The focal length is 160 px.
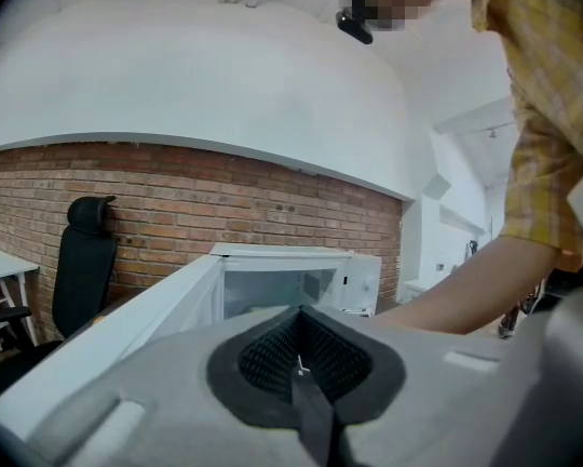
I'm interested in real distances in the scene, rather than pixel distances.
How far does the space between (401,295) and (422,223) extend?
2.175 feet

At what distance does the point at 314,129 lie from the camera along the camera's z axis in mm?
787

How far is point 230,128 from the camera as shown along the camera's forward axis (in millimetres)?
631

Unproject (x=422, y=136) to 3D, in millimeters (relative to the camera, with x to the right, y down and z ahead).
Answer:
(1139, -847, 1042)

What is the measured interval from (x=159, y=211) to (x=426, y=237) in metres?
1.81

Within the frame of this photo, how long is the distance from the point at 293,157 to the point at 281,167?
0.425ft

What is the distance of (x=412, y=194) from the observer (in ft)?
3.72

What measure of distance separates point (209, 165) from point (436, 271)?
190.3 cm

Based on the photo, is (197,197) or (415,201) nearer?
(197,197)

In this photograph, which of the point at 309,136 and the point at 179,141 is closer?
the point at 179,141

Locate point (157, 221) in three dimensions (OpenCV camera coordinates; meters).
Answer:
(-0.620, -0.053, 0.636)

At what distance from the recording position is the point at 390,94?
42.91 inches

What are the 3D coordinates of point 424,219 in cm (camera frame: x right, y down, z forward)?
(110.5, -10.7, 110.9)

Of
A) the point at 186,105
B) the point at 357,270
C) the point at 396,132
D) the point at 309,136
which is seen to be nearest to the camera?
the point at 357,270

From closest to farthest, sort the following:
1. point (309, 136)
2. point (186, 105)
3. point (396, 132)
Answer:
point (186, 105) < point (309, 136) < point (396, 132)

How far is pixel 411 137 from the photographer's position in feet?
3.76

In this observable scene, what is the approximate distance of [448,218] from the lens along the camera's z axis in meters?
1.68

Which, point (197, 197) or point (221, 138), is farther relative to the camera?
point (197, 197)

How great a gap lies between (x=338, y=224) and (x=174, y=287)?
97.7 cm

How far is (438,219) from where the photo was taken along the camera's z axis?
120.5 cm

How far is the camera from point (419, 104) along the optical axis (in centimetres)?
104.7

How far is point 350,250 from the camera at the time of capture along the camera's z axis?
3.431 ft

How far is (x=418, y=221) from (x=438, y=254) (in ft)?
1.47
